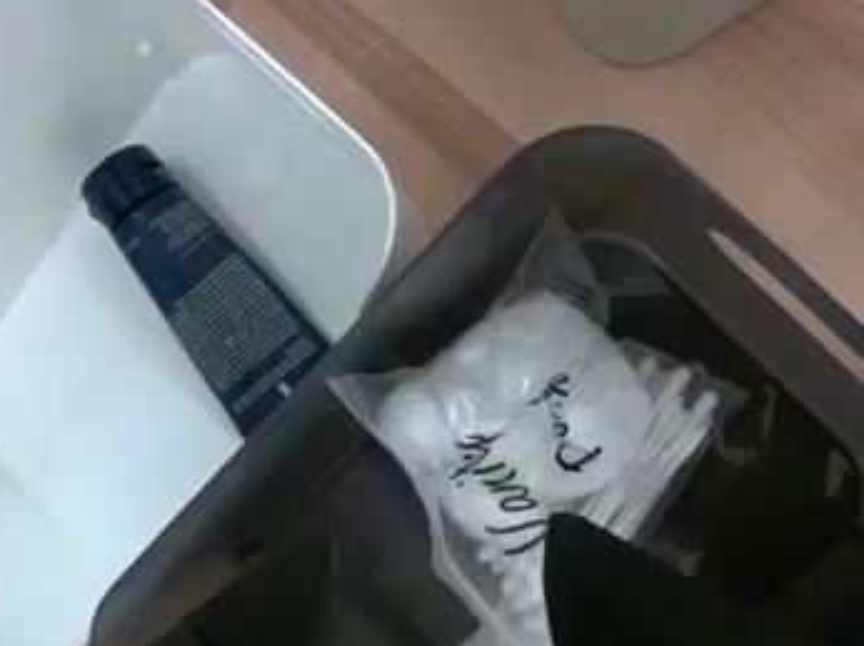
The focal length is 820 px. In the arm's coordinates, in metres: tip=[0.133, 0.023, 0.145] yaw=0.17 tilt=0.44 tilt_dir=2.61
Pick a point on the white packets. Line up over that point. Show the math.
White packets: at (548, 452)
Spot straight below the gripper: (549, 472)
Error right in the image ≈ 0.000 m
Error up in the image ≈ 0.004 m
Image right, in the arm's axes = (cos(yaw), sin(yaw)) = (cos(0.17), sin(0.17)) = (0.986, 0.169)
Image up, in the arm's axes = (-sin(yaw), cos(yaw)) = (-0.169, 0.986)
Move = error right · image right + error up · image up = 0.000 · (0.986, 0.169) + 0.004 · (-0.169, 0.986) = (-0.001, 0.004) m
New position = tip + move = (0.133, 0.023) + (-0.001, 0.004) = (0.132, 0.027) m
Length of the move = √((-0.001)² + 0.004²) = 0.004 m
Lined up before the move (within 0.02 m)? 0.004 < 0.02, so yes
